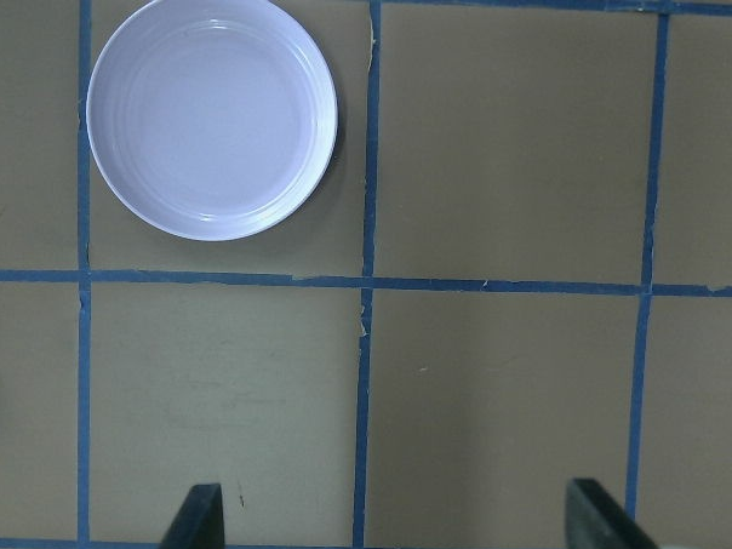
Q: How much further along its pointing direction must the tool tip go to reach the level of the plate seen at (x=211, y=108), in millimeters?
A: 333
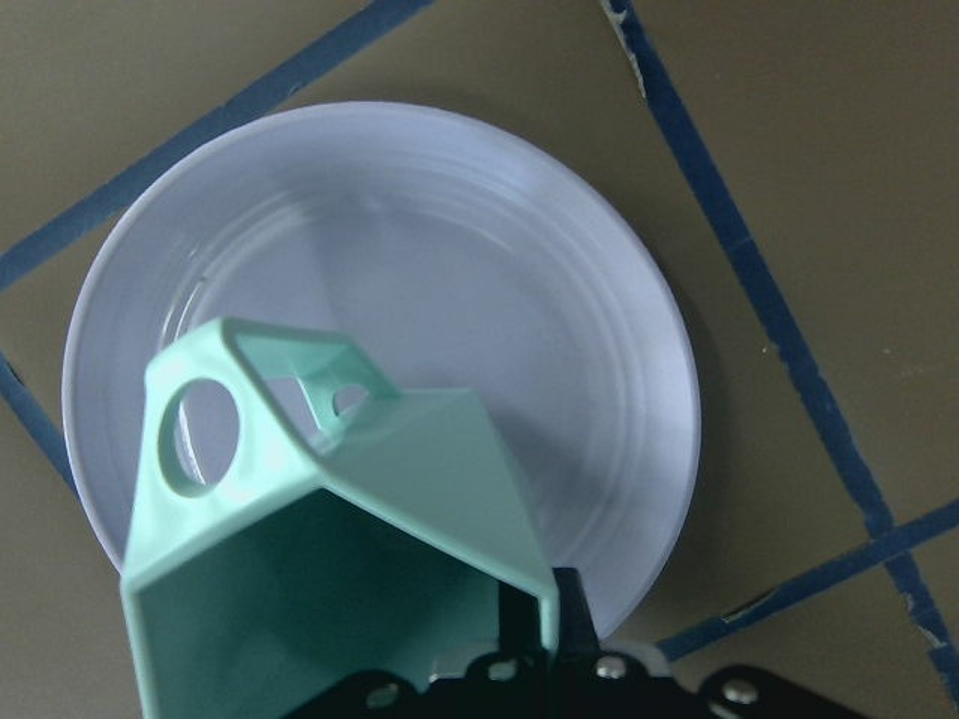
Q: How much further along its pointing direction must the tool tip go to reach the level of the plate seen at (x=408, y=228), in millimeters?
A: 75
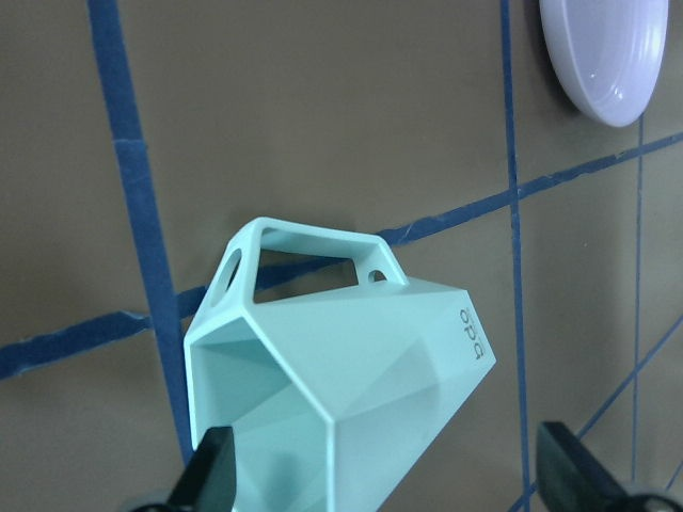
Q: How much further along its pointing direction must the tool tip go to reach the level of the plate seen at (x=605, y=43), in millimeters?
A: 262
